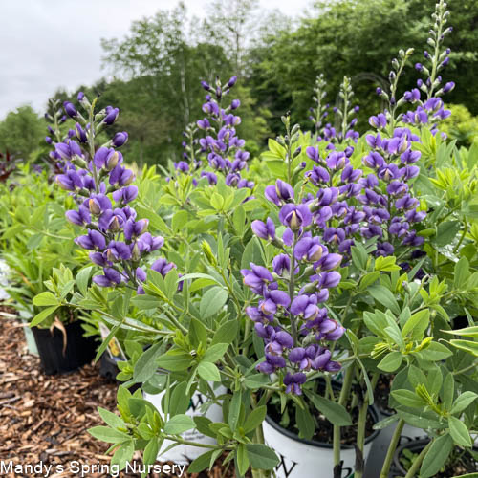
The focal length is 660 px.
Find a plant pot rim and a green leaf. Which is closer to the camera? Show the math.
Plant pot rim: pixel (322, 444), depth ≈ 118.0 cm
Green leaf: pixel (330, 409), depth ≈ 101.7 cm
Comparison: 101.7 < 118.0
Answer: green leaf
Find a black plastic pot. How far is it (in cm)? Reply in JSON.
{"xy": [71, 352], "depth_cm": 194.0}
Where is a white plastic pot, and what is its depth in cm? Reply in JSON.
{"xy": [188, 435], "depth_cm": 142.3}
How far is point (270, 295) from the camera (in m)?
0.895
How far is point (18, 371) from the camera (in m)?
2.006
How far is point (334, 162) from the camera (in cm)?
108.4
